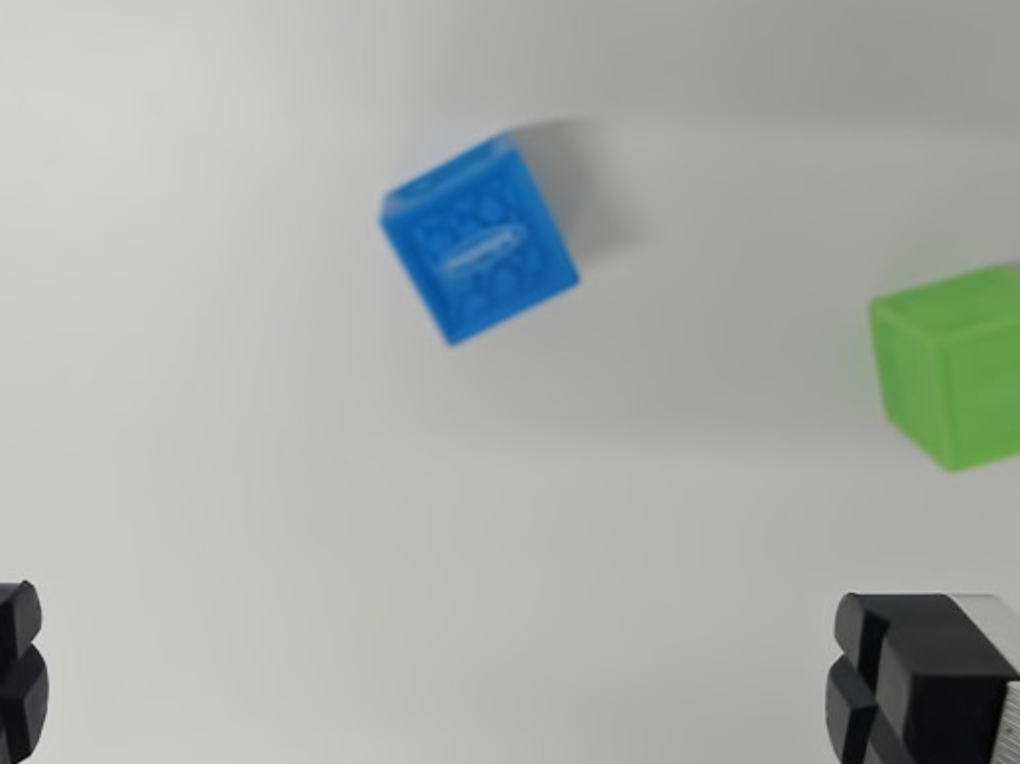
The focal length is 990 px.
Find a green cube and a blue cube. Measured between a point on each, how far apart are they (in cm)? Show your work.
Green cube: pixel (975, 369), depth ≈ 36.9 cm
Blue cube: pixel (481, 241), depth ≈ 34.9 cm
Gap in the image plane ≈ 18.8 cm
Depth gap = 36.9 − 34.9 = 2.0 cm
Total distance = √(gap in the image plane² + depth gap²) = √(18.8² + 2.0²) = 18.9 cm
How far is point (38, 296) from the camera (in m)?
0.403
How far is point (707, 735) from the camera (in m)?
0.477
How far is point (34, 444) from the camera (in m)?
0.423
